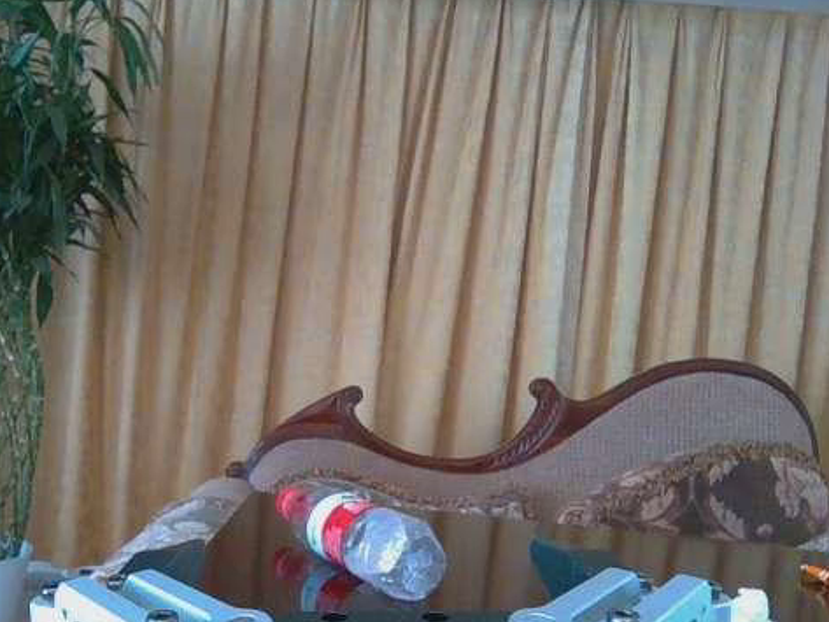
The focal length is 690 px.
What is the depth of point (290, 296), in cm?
255.7
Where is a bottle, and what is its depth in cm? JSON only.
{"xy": [379, 542], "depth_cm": 54.3}
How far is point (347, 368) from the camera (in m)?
2.556
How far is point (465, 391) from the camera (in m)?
2.552
